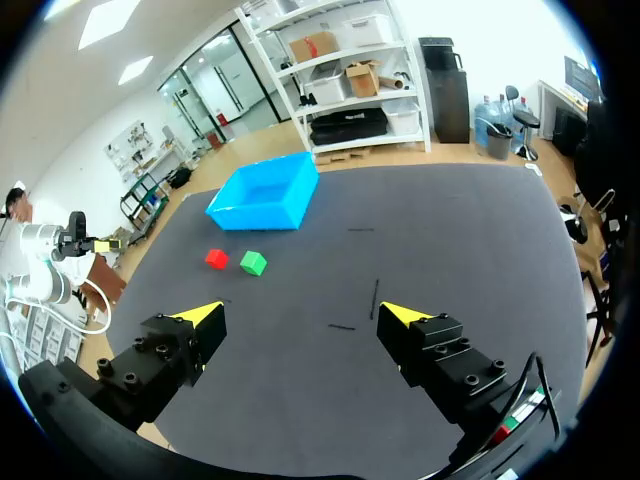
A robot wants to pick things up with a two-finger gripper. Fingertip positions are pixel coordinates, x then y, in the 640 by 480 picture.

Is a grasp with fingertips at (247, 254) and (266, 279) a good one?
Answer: Yes

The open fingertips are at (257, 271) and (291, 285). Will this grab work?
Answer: No

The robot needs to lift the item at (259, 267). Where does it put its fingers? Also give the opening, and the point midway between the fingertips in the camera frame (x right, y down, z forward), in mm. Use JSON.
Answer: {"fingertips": [[250, 285], [260, 248]], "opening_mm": 78, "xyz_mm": [-97, 60, 373]}

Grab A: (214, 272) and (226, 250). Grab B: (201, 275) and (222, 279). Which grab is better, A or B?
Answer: A

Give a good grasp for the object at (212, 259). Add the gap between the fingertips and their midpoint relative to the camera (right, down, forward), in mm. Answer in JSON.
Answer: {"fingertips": [[205, 266], [235, 253]], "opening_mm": 87, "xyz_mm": [-191, 58, 423]}

